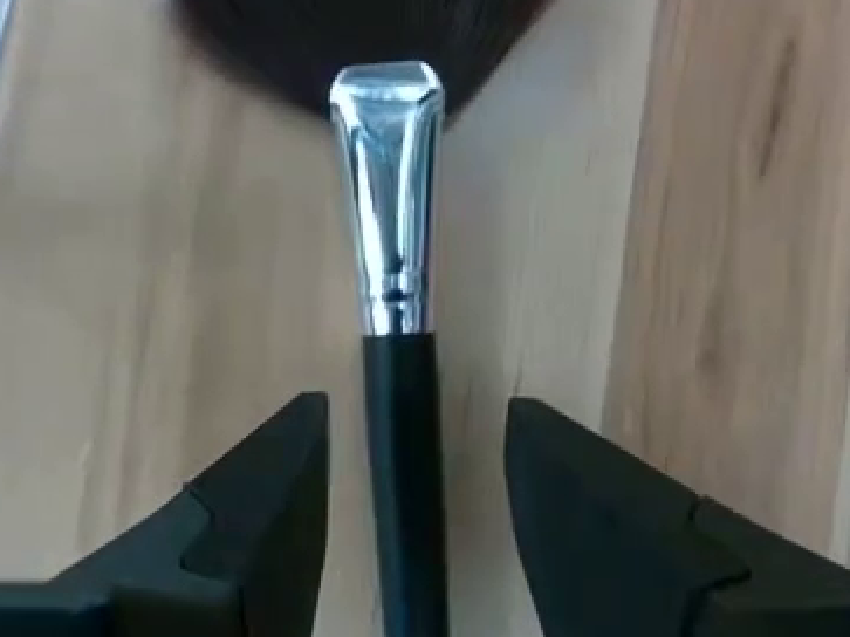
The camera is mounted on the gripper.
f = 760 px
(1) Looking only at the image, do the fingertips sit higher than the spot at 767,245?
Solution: no
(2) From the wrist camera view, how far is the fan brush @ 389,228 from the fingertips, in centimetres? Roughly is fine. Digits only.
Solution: 3
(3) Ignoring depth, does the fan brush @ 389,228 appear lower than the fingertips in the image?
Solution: no
